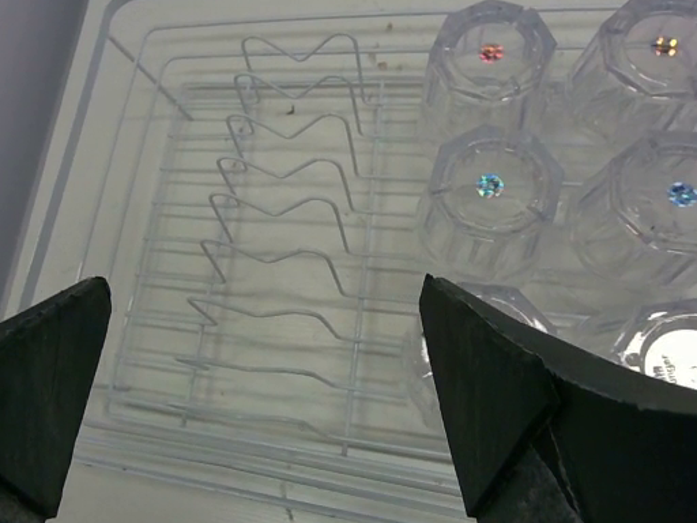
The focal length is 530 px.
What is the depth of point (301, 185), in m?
0.417
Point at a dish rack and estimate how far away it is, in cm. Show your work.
Pixel: (255, 191)
Opposite edges: (227, 19), (255, 499)
Apparent span = √((255 − 227)² + (499 − 19)²) = 481 px
True span ≈ 40.0 cm
Depth = focal length × true span / apparent span = 530 × 40.0 / 481 = 44.1 cm
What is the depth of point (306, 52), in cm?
45.8
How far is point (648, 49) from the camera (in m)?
0.274
